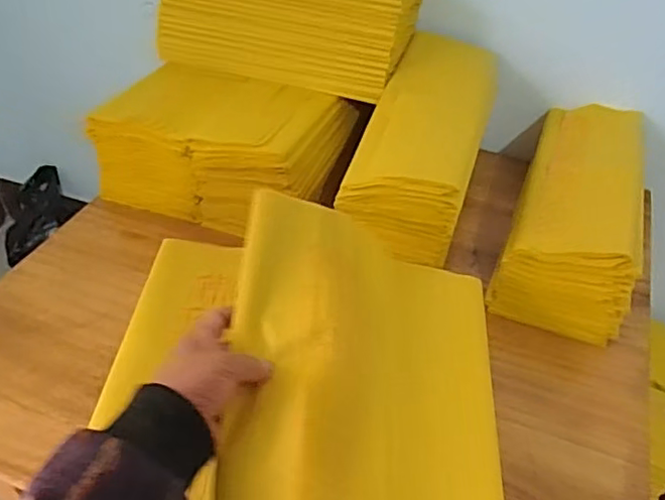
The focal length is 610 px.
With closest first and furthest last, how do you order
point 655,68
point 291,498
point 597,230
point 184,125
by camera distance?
point 291,498 → point 597,230 → point 184,125 → point 655,68

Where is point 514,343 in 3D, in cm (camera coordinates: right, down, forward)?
(18.4, 9.4, 61.3)

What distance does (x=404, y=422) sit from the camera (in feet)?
1.440

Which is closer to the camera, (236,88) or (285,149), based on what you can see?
(285,149)

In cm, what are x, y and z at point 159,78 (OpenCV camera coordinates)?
(-21.9, -21.8, 76.9)

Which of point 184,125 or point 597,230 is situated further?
point 184,125

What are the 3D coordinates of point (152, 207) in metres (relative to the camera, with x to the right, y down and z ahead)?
(-0.213, -0.051, 0.717)

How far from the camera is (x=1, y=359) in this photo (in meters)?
0.582

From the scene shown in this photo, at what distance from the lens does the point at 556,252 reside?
1.937 feet

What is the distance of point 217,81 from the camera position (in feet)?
2.503

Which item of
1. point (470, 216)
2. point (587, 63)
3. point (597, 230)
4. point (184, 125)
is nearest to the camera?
point (597, 230)

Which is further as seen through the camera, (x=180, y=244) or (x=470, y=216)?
(x=470, y=216)

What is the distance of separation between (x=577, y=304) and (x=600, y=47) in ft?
3.220

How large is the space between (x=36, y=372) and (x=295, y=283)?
28.1 cm

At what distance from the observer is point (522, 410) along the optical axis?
550 mm

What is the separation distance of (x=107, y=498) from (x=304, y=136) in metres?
0.442

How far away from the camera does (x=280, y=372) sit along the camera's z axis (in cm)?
43.7

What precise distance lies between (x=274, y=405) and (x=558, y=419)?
0.283 metres

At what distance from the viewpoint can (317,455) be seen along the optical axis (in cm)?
39.1

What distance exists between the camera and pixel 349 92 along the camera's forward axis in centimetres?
74.8

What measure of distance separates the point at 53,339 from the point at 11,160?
2.699 ft

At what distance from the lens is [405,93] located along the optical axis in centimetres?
68.6

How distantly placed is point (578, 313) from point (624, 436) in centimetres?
12.3
